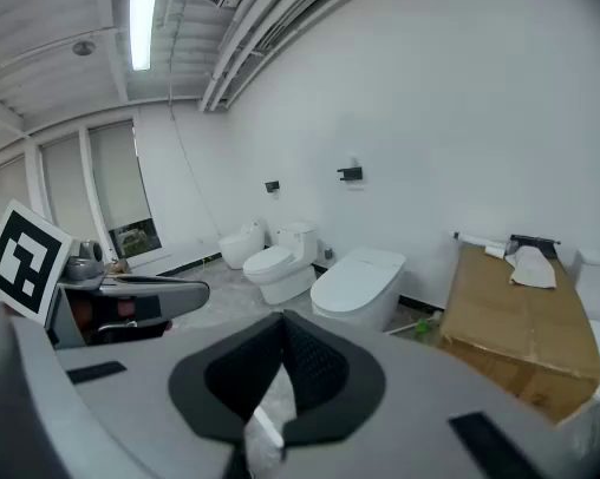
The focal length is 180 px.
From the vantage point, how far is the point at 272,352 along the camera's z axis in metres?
0.094

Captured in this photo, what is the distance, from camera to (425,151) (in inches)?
35.65

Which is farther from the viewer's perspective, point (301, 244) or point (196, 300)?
point (301, 244)

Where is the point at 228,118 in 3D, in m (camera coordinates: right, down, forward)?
(-1.218, -2.115, 2.547)

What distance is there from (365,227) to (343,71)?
125.1 centimetres

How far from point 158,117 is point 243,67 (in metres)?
1.546

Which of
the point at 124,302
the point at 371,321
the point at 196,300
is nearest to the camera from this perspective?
the point at 124,302

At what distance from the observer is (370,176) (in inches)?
49.22

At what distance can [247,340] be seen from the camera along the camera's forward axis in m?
0.076

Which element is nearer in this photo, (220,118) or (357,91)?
(357,91)

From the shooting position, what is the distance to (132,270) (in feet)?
6.912

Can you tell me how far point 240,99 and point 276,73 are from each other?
97.2 cm

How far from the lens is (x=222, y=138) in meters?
2.633

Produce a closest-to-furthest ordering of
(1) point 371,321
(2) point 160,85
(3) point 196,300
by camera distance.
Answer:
(3) point 196,300
(1) point 371,321
(2) point 160,85

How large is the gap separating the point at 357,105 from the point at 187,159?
8.534 ft

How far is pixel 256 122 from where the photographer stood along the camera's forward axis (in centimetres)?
200.7

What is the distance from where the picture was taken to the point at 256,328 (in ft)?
0.283

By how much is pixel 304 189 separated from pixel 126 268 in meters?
2.569

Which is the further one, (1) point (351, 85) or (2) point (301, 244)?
(2) point (301, 244)

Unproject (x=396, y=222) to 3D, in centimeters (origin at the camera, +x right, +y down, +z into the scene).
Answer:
(70.1, -11.6, 122.5)

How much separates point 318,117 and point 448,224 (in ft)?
4.292

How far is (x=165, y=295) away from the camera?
120 millimetres

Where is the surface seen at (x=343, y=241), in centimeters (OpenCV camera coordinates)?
(40.6, 1.9, 166.6)
